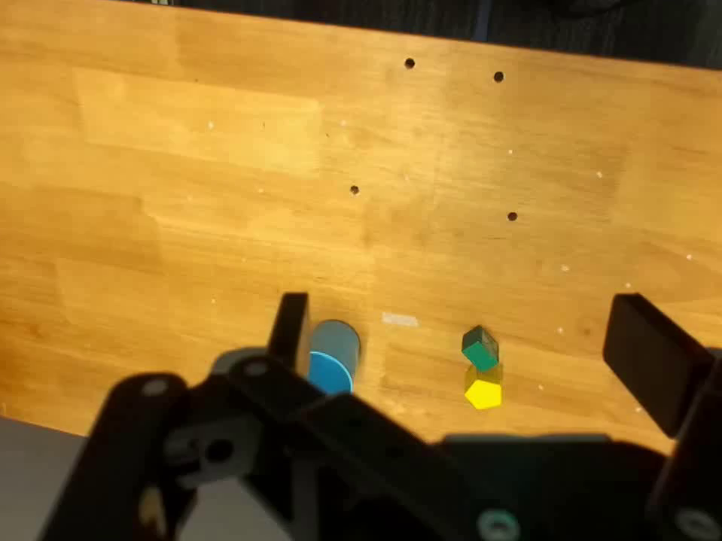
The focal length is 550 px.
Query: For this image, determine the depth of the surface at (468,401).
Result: I'd say 63.3 centimetres.
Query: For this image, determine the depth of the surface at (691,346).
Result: I'd say 12.7 centimetres.
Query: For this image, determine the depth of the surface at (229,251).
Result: I'd say 62.7 centimetres.
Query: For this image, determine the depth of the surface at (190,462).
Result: I'd say 11.1 centimetres.
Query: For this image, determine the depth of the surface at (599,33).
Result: I'd say 115.0 centimetres.
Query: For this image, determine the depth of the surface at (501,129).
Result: I'd say 50.3 centimetres.
